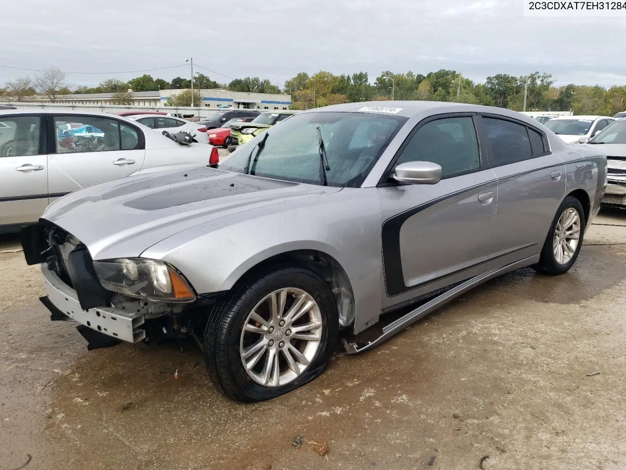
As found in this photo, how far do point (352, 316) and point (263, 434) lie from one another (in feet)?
2.84

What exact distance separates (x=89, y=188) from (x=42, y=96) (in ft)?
197

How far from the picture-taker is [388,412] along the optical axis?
8.75 ft

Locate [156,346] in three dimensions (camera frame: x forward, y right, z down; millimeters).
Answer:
(3305, -1003, 711)

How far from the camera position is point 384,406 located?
2.72 m

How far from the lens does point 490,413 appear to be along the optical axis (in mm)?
2655

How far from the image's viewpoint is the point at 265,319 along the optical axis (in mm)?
2716

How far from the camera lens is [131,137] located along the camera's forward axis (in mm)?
6251

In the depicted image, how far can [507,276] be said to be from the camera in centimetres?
496

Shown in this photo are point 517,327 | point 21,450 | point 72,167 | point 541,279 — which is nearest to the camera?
point 21,450

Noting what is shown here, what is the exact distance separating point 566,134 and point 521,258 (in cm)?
1088

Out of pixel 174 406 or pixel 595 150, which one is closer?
pixel 174 406

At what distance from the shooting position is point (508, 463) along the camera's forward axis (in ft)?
7.49

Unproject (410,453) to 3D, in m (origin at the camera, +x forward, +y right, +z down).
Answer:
(2.35, 0.44, 0.99)

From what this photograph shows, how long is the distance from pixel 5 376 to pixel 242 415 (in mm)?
1492

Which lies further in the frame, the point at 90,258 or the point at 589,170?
the point at 589,170

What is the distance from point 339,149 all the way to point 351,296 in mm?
1017

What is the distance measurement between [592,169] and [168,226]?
13.7 feet

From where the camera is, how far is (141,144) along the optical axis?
6.31 meters

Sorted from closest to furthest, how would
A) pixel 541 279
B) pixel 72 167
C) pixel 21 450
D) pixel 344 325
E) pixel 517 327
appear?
pixel 21 450
pixel 344 325
pixel 517 327
pixel 541 279
pixel 72 167

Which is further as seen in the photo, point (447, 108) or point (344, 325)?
point (447, 108)

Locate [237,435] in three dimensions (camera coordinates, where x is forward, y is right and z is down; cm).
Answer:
(247, -36, 96)

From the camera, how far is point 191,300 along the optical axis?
2.35m
